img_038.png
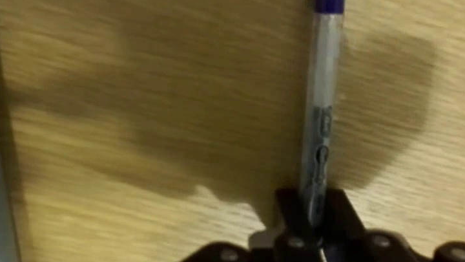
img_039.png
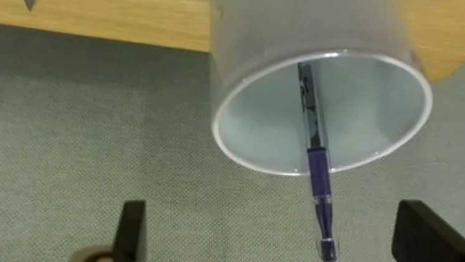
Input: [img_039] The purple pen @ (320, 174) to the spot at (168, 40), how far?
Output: 0.162 metres or so.
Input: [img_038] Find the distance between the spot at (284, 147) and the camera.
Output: Roughly 0.164 metres.
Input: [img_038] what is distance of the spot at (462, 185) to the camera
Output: Approximately 0.175 metres.
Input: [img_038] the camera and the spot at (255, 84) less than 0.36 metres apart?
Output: Yes.
